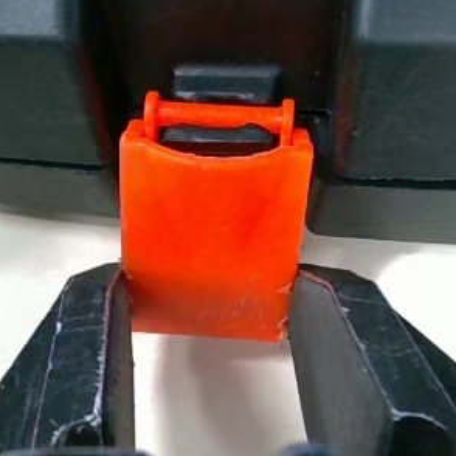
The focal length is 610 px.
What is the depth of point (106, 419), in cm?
6.4
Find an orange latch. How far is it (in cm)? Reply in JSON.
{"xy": [213, 224], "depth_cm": 9.6}
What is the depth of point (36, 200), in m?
0.123
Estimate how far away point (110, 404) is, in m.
0.066
